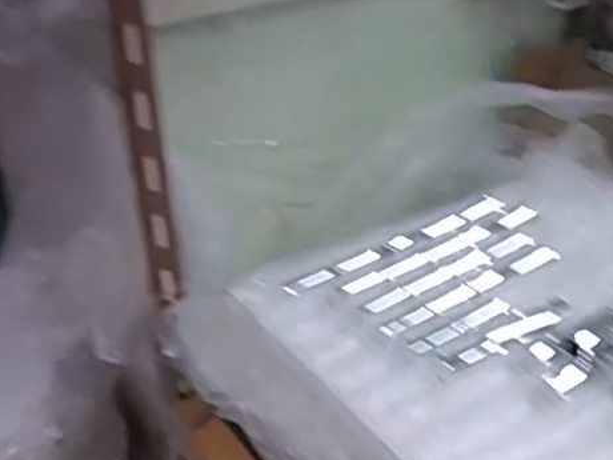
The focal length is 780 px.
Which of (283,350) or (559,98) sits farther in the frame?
(559,98)

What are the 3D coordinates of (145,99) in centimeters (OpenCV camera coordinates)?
(-11.6, -9.5, 57.2)

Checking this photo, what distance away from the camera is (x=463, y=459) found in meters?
0.492

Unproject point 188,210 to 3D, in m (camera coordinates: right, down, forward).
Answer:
(-0.095, -0.016, 0.639)

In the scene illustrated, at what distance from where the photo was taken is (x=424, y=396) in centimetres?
54.6

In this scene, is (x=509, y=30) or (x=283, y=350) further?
(x=509, y=30)

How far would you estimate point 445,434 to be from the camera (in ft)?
1.688

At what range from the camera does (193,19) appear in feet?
1.975

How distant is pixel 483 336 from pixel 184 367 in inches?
8.85

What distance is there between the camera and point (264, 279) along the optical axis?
2.112ft

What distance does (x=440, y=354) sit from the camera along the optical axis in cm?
58.0

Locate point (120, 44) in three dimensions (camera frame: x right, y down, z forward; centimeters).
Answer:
(-12.6, -12.6, 53.6)

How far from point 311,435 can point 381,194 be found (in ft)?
0.965

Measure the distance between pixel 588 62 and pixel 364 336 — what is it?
436 millimetres

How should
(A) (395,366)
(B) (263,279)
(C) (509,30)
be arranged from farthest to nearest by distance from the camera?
1. (C) (509,30)
2. (B) (263,279)
3. (A) (395,366)

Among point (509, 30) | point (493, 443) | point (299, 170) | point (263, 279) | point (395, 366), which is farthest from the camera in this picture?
point (509, 30)

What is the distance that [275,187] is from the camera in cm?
73.9

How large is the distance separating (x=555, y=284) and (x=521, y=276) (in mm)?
29

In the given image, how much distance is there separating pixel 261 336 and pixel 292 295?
5.5 centimetres

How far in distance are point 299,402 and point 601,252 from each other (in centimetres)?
32.3

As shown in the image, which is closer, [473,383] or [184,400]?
[473,383]

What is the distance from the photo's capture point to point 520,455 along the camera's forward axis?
0.502 meters

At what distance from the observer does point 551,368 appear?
568 mm
